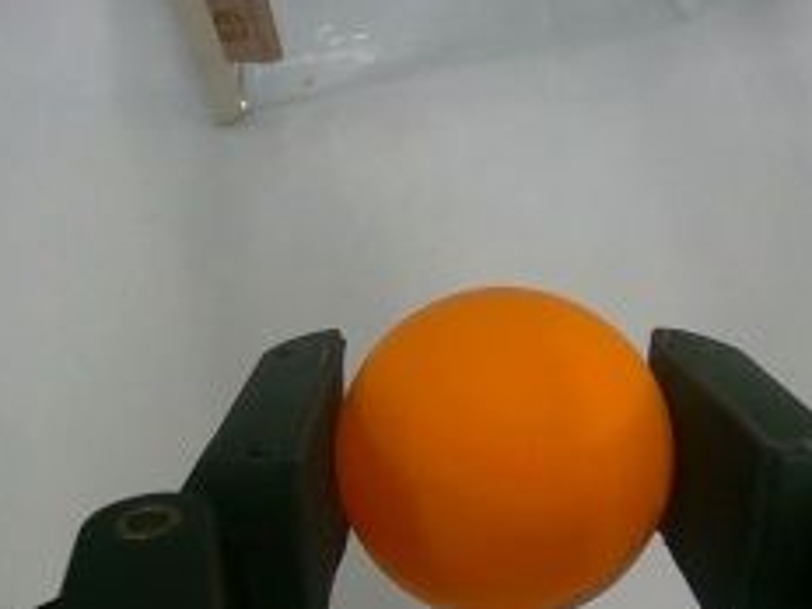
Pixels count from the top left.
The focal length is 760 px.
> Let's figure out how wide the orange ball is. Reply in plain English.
Around 0.041 m across.
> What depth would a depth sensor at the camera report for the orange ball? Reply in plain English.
Around 0.087 m.
